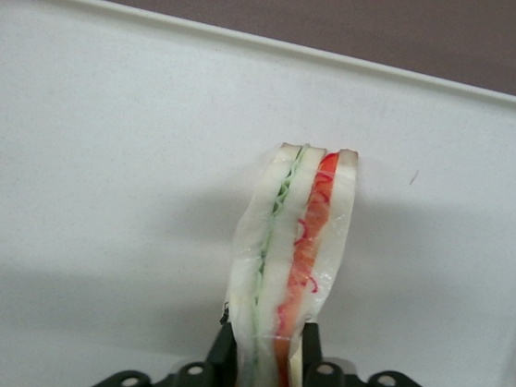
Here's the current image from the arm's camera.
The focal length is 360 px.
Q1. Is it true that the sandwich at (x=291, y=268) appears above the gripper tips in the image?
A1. yes

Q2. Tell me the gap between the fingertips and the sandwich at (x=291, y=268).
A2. around 1.5 inches

